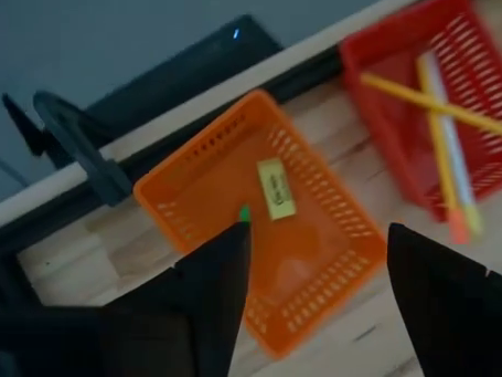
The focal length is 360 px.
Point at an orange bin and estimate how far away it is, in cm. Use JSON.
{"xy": [318, 254], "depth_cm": 29.6}
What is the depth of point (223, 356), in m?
0.08
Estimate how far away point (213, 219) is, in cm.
29.0
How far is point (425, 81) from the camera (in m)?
0.30
